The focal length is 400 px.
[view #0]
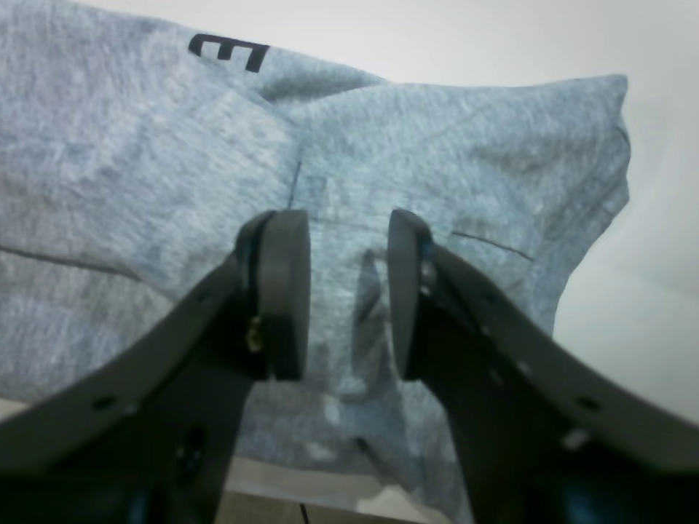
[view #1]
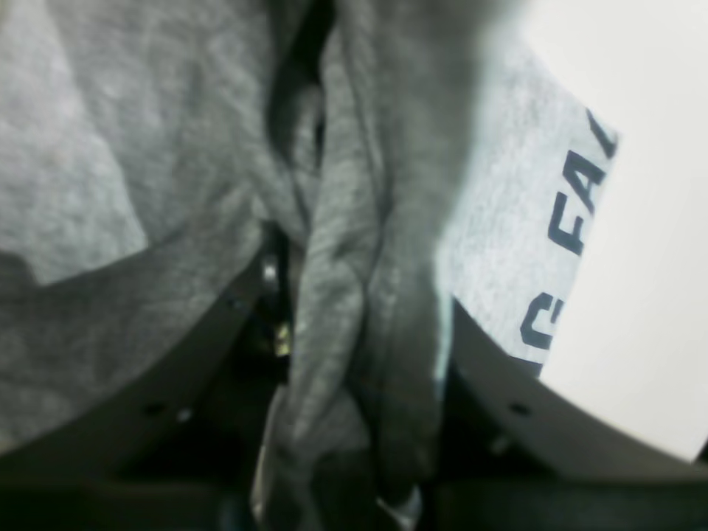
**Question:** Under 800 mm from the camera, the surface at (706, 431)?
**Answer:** yes

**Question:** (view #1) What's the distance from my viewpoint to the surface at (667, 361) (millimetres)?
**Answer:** 374

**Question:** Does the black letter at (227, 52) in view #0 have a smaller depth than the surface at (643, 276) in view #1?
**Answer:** yes

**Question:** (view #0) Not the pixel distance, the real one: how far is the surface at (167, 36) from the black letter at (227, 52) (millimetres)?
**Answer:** 28

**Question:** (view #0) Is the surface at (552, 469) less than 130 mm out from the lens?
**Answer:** yes

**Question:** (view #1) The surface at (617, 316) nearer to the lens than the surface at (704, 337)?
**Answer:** yes

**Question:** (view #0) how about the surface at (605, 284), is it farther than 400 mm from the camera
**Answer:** no

